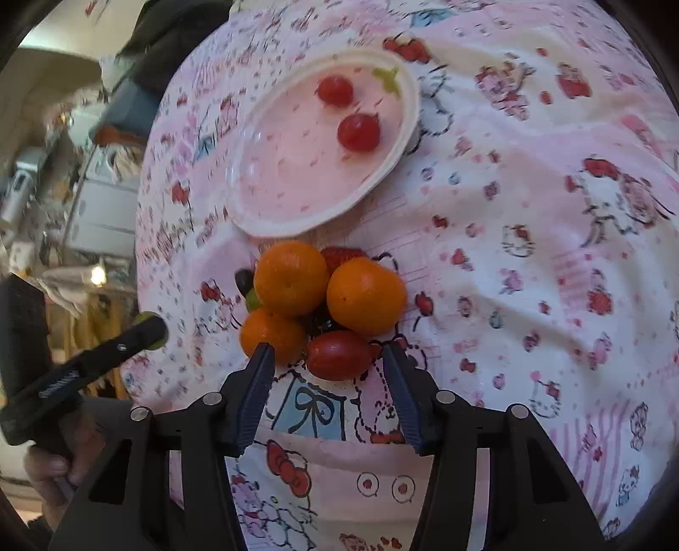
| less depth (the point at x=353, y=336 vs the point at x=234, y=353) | point at x=353, y=336 |
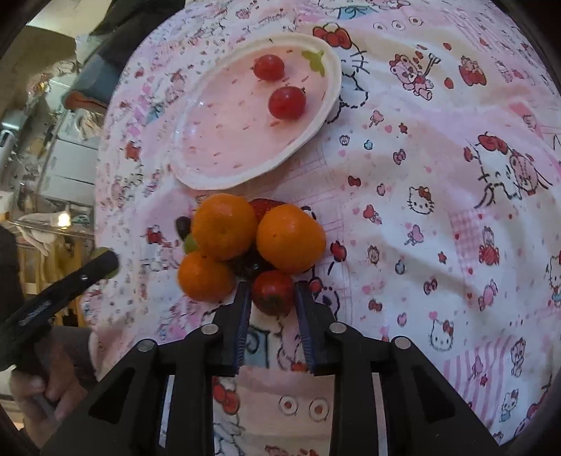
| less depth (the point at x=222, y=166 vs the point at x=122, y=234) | point at x=222, y=166 |
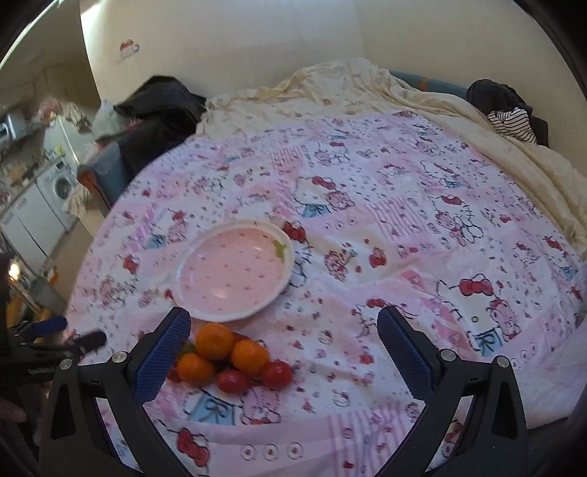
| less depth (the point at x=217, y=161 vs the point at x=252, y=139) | point at x=217, y=161 |
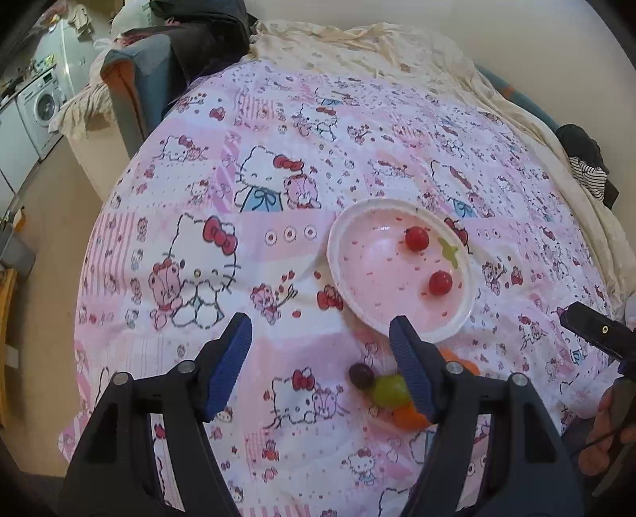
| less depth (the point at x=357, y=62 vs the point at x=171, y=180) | point at x=171, y=180 |
